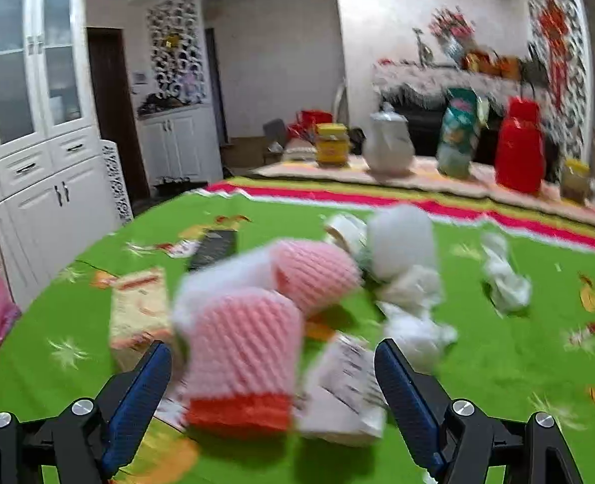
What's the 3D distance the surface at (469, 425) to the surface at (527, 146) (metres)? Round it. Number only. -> 0.78
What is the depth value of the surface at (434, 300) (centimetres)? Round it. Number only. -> 24
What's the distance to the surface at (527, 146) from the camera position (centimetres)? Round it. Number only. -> 57
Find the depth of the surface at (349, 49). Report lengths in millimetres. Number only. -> 2313
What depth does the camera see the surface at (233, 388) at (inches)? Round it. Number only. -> 7
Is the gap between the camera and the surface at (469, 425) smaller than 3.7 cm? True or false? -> false
